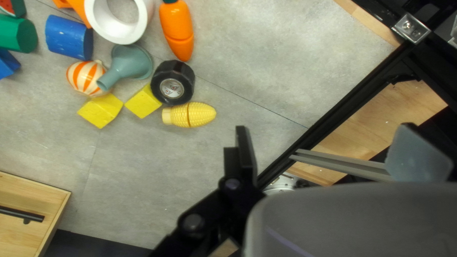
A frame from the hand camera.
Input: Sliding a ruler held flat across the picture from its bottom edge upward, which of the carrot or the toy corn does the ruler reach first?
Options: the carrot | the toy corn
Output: the toy corn
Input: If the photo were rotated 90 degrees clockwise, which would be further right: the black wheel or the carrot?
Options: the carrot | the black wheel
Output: the carrot
